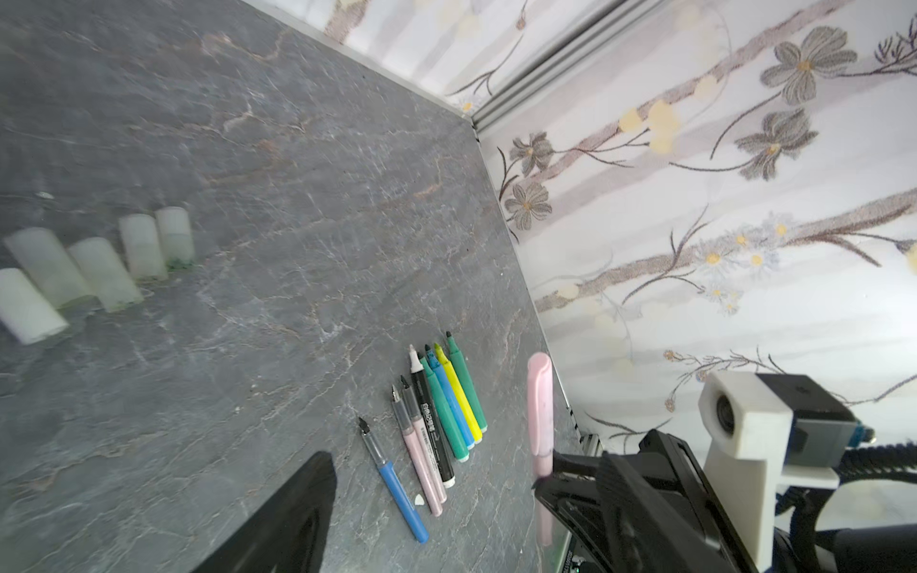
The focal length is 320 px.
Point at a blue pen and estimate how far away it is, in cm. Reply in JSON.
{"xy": [383, 464], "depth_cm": 27.3}
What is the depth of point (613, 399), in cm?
70.5
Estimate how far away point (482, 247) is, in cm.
55.0
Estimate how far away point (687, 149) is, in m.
0.573
